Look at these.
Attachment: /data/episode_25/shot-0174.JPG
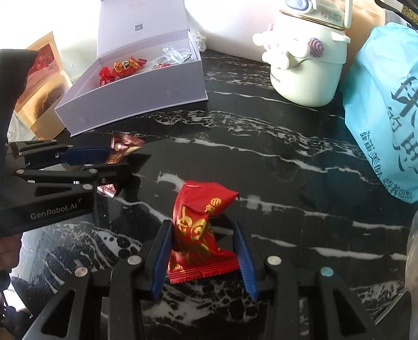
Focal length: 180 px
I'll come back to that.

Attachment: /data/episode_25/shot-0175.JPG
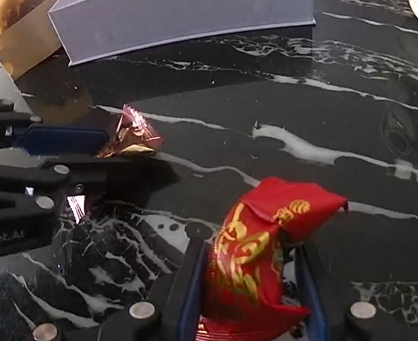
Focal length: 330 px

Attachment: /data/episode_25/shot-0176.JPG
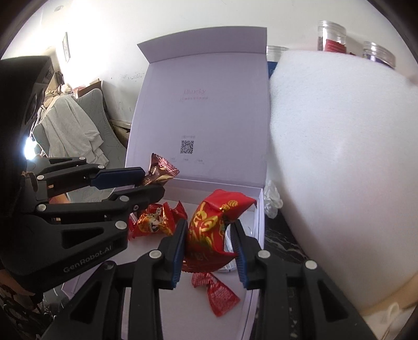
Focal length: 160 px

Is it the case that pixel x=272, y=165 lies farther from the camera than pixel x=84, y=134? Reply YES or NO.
NO.
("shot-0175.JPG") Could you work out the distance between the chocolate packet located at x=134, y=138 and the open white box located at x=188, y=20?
Approximately 124 mm.
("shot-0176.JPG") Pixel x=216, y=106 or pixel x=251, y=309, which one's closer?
Pixel x=251, y=309.
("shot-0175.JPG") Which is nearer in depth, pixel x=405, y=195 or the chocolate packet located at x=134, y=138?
Pixel x=405, y=195.
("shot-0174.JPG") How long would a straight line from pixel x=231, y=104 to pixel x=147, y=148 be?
Approximately 117 mm.
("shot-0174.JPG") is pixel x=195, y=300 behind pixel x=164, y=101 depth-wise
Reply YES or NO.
NO.
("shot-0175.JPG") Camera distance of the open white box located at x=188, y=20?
Approximately 246 mm.
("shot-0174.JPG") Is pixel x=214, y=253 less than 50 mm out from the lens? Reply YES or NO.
NO.
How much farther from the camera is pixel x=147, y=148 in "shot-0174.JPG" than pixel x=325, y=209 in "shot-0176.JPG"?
51 mm.
